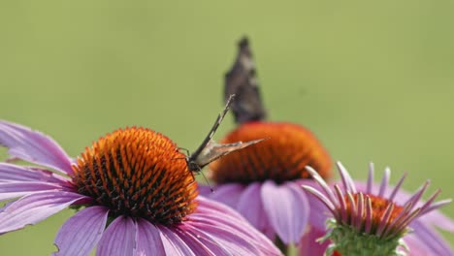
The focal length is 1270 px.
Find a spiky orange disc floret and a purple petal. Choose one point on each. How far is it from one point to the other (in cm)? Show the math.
Spiky orange disc floret: pixel (138, 176), depth ≈ 32.0 cm
Purple petal: pixel (229, 222), depth ≈ 33.3 cm
Offset across the image ≈ 2.6 cm
Depth offset = 33.3 - 32.0 = 1.3 cm
Straight-line distance = √(offset across the image² + depth offset²) = √(2.6² + 1.3²) = 2.9 cm
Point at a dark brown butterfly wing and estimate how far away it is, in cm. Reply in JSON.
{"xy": [244, 86], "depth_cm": 46.4}
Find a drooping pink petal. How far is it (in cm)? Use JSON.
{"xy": [286, 209], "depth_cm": 37.6}
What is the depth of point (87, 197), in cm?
31.6
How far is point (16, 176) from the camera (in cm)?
31.8
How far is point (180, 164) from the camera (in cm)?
33.0
